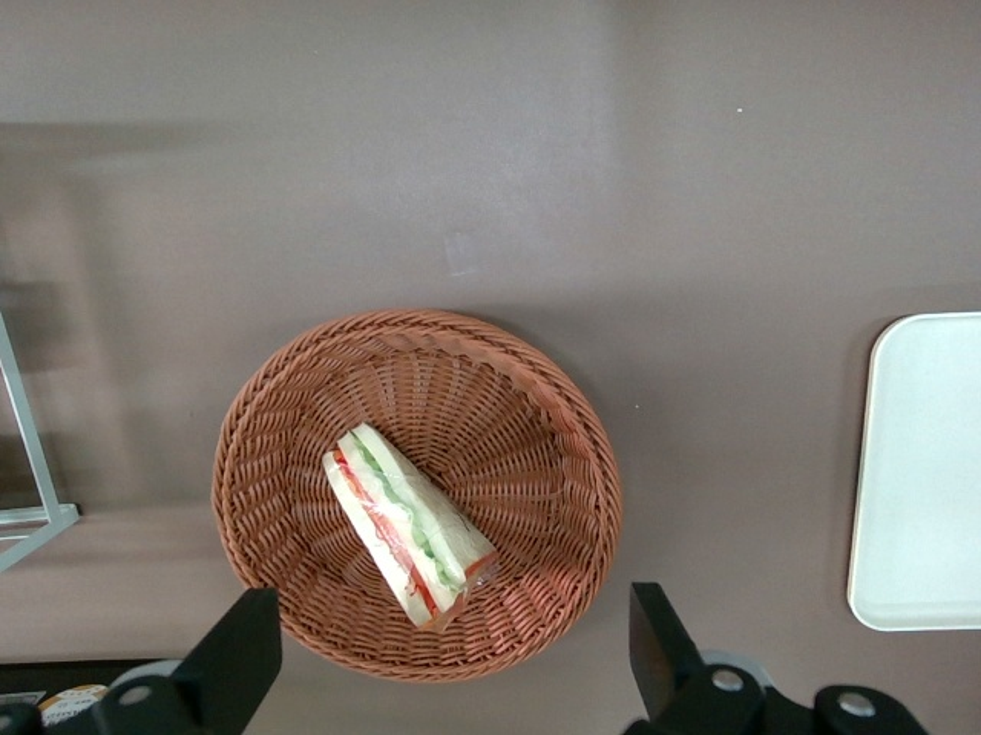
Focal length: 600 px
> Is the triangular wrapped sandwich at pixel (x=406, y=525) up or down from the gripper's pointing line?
down
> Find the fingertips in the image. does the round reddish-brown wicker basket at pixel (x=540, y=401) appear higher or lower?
higher
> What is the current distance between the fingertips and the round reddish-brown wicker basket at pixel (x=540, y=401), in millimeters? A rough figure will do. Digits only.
271
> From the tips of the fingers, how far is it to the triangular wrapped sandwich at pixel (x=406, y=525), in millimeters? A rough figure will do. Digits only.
233
